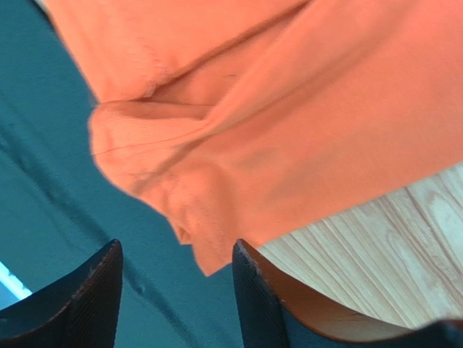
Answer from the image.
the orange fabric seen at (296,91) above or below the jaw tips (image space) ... above
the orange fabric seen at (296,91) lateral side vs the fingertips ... right
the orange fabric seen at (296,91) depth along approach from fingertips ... 3cm
